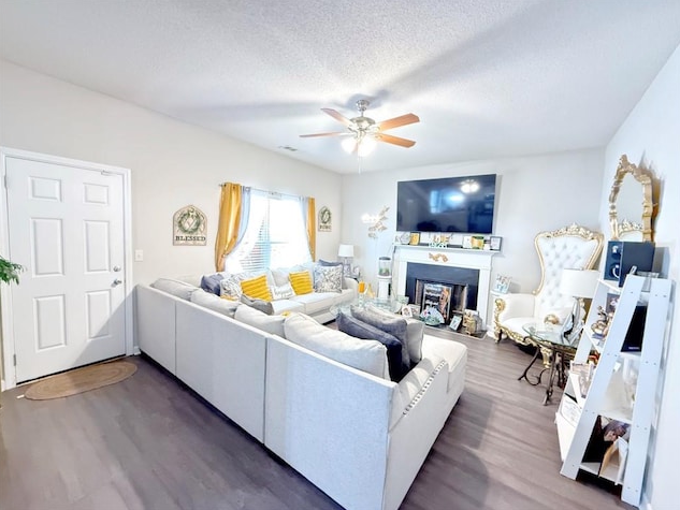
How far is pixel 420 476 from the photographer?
1741mm

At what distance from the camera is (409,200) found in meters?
5.06

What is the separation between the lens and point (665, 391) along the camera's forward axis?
4.96 feet

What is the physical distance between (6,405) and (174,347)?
119 centimetres

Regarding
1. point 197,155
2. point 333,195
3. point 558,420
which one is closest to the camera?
point 558,420

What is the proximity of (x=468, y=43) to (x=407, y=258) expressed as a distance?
363 centimetres

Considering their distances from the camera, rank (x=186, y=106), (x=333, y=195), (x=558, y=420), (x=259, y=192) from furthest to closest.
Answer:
1. (x=333, y=195)
2. (x=259, y=192)
3. (x=186, y=106)
4. (x=558, y=420)

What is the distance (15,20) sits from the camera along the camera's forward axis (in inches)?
71.1

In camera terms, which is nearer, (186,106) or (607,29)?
(607,29)

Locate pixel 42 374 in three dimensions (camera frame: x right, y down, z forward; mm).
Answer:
(-2730, 1095, 2631)

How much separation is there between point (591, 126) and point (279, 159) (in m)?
3.97

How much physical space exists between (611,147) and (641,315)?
2607mm

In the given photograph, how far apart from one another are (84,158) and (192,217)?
1143mm

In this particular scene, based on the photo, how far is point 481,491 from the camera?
166 cm

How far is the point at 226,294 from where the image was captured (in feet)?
10.9

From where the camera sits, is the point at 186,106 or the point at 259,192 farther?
the point at 259,192

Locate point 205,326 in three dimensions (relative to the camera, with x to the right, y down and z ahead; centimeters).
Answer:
(-105, 57, 225)

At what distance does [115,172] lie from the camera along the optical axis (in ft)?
9.57

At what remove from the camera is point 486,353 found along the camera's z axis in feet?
11.8

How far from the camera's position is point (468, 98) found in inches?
98.8

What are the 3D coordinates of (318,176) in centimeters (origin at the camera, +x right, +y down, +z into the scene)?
(-41, -148, 542)

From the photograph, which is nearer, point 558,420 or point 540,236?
point 558,420

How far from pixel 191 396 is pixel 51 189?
2.23m
